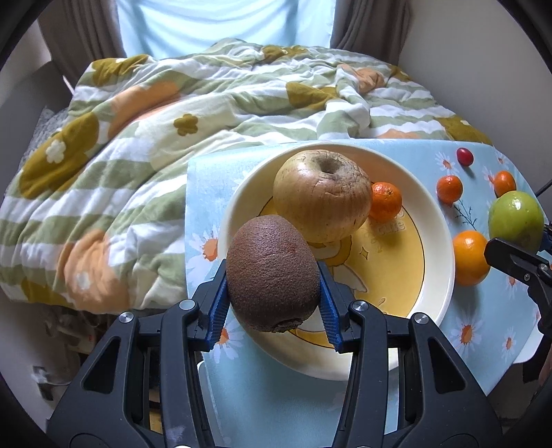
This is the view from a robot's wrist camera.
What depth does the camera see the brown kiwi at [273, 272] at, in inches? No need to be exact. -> 4 in
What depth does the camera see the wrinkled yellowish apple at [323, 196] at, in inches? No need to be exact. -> 5 in
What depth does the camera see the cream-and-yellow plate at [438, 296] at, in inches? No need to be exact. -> 5 in
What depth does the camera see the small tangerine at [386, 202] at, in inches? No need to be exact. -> 6 in
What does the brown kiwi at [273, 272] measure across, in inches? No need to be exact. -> 2 in
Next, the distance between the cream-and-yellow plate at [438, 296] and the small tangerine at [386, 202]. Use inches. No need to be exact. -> 4 in
